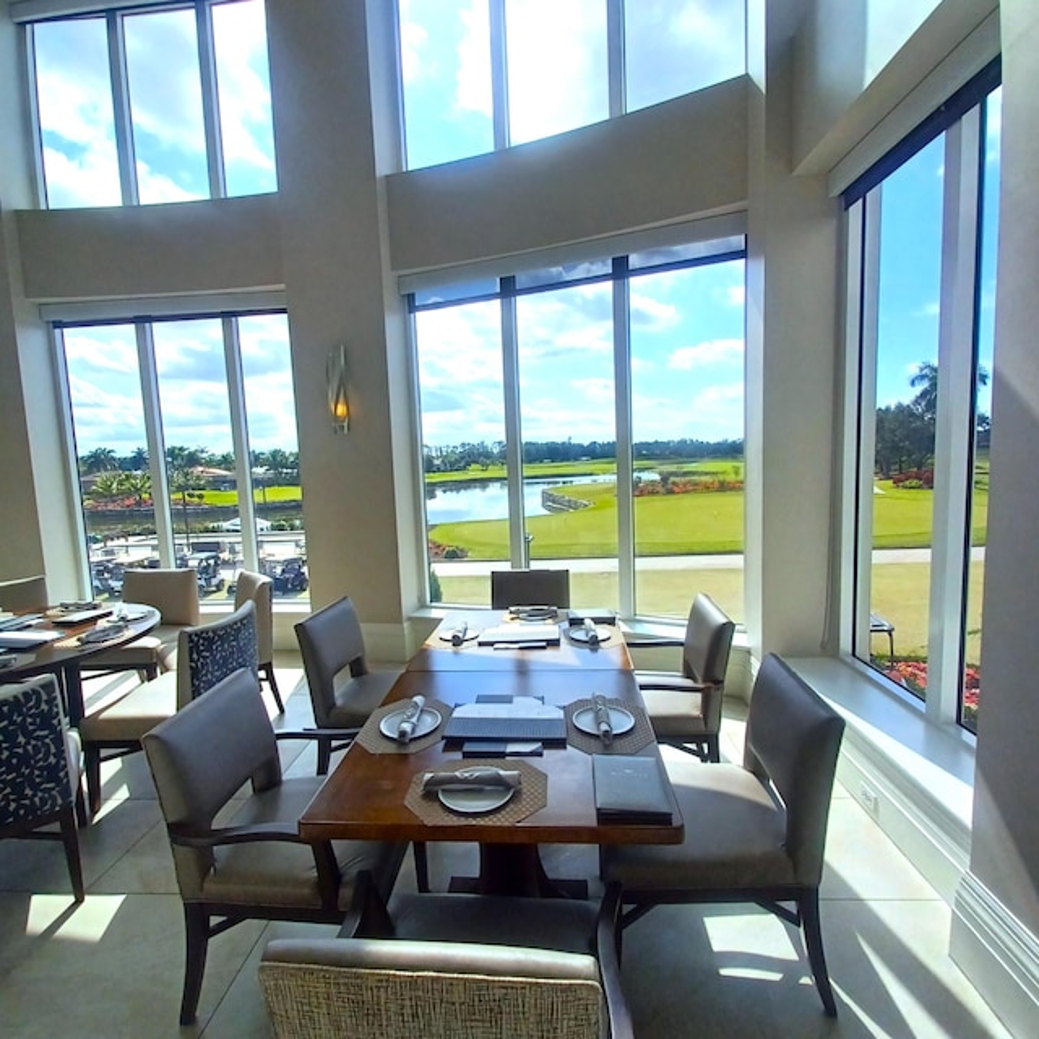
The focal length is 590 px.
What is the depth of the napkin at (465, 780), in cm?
150.9
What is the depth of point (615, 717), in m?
1.85
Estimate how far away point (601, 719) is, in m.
1.82
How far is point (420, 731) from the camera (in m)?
1.87
